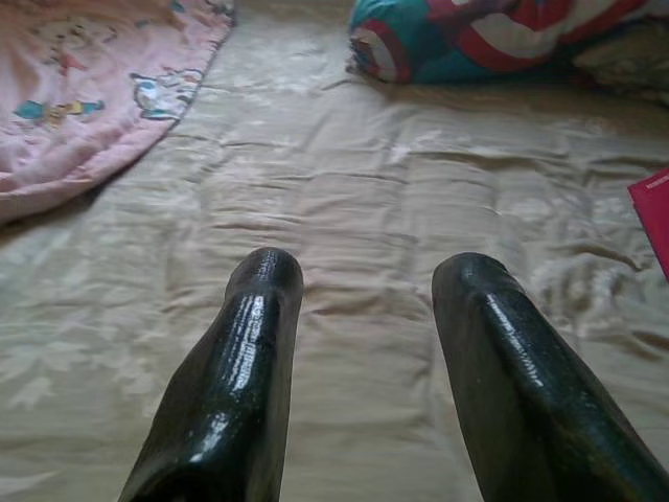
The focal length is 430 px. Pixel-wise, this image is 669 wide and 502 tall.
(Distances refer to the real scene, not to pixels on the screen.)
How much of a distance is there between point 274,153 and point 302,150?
0.145 feet

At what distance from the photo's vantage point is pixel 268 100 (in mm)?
763

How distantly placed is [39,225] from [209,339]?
0.525 meters

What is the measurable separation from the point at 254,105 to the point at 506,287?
742 millimetres

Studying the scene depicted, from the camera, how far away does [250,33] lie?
1.011 meters

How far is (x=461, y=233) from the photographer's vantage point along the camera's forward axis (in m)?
0.528

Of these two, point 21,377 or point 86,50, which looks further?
point 86,50

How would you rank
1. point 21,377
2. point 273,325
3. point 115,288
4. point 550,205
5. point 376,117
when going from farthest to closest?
point 376,117 > point 550,205 > point 115,288 > point 21,377 > point 273,325

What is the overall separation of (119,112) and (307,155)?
311 mm

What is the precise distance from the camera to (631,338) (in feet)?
1.346

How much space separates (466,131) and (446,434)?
21.34 inches

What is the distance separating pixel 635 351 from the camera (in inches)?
15.70

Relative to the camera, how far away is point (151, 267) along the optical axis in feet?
1.482

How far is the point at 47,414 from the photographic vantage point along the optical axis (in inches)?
12.89

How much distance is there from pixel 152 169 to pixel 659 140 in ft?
2.797

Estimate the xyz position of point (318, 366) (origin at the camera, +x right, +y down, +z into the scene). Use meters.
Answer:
(-0.013, 0.101, 0.375)

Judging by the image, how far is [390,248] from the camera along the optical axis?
1.641 feet

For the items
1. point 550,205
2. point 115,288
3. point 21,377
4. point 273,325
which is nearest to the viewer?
point 273,325

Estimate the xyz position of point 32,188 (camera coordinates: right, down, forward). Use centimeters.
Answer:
(-34.7, -7.5, 48.2)

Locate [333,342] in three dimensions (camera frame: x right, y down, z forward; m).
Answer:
(0.001, 0.084, 0.396)

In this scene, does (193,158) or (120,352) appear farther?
(193,158)

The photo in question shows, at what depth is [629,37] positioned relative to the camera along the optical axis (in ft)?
2.476

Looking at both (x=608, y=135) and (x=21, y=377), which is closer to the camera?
(x=21, y=377)
